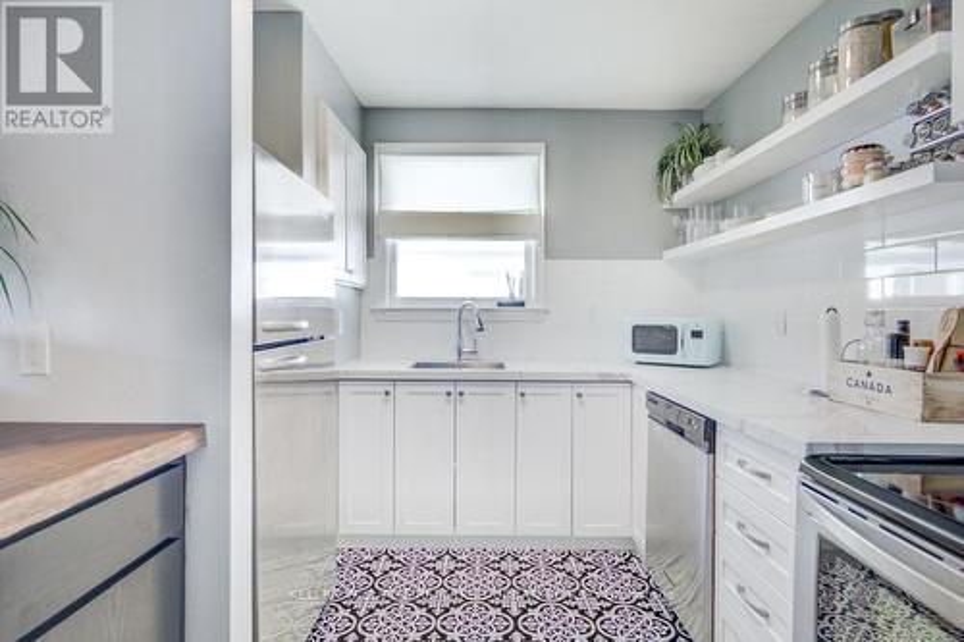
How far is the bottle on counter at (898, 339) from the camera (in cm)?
166.4
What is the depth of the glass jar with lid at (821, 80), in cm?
190.5
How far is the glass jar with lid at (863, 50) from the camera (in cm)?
169.7
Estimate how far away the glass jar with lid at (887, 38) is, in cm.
166.1
